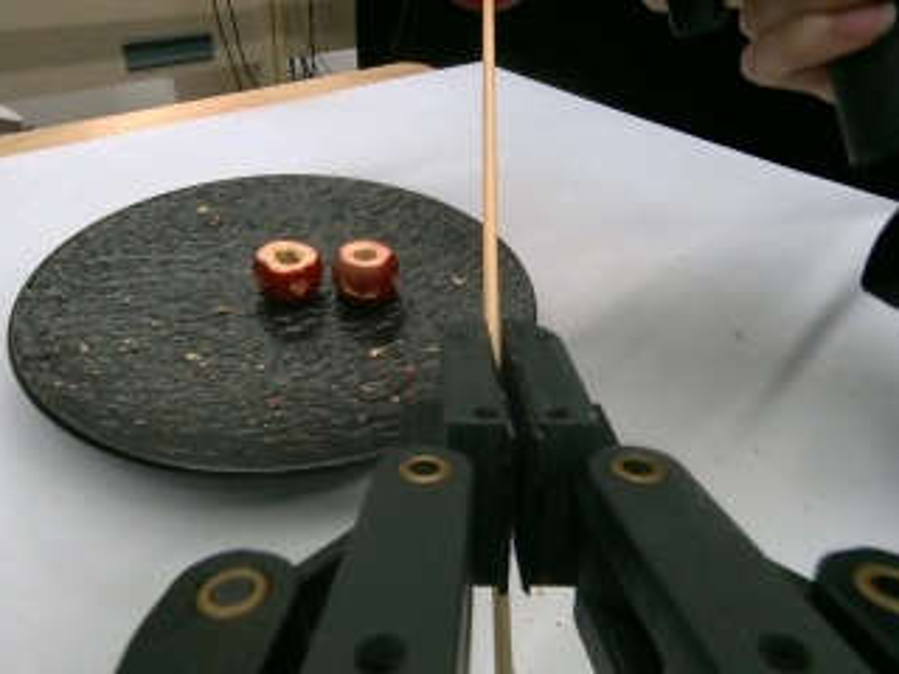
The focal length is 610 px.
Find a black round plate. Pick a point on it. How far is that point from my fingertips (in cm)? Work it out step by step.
Where the fingertips would meet: at (485, 377), depth ≈ 11.4 cm
Black round plate: at (158, 349), depth ≈ 23.5 cm
Ahead = object depth - fingertip depth = 23.5 - 11.4 = 12.1 cm
Right of the fingertips ≈ -11.6 cm
Down from the fingertips ≈ -0.3 cm
Straight-line distance = sqrt(ahead^2 + right^2 + down^2) = sqrt(12.1^2 + (-11.6)^2 + (-0.3)^2) = 16.8 cm
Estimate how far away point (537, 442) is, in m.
0.076
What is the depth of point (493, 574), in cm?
8.0
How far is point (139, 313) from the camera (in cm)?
24.9
